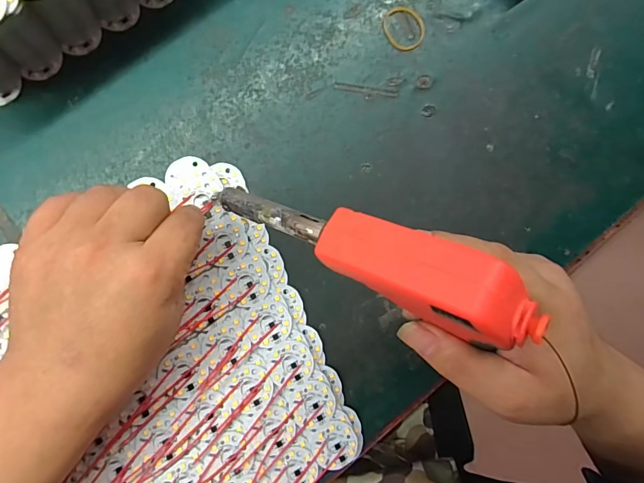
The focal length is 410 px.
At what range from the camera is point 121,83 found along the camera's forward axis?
0.28m

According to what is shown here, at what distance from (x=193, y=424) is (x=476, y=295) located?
0.670ft

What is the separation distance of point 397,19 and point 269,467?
332 mm

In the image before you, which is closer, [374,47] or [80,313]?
[80,313]

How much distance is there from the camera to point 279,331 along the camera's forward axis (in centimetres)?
27.8

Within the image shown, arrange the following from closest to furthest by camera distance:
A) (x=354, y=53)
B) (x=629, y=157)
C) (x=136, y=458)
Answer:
(x=136, y=458) < (x=354, y=53) < (x=629, y=157)

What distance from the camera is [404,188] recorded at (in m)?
0.31

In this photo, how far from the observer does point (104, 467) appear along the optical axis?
0.26m

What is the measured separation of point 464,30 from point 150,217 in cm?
27.5

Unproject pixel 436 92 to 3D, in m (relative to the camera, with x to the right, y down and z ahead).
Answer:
(0.088, -0.114, 0.314)

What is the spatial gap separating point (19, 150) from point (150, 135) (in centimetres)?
8.2

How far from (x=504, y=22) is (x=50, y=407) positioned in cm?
39.2

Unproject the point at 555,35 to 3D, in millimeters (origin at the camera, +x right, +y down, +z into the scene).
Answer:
(190, -168, 334)

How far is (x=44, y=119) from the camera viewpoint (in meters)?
0.27

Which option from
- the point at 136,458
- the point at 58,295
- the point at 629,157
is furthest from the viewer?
the point at 629,157

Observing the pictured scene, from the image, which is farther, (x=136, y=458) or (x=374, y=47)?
(x=374, y=47)

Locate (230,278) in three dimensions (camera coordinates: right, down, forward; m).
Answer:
(-0.061, 0.024, 0.274)

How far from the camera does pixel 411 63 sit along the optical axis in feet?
1.03

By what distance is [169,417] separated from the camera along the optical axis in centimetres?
26.4

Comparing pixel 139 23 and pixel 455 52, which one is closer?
pixel 139 23

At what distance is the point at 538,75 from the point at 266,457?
1.145 ft

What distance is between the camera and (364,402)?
295mm

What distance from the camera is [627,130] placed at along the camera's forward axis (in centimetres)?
33.9
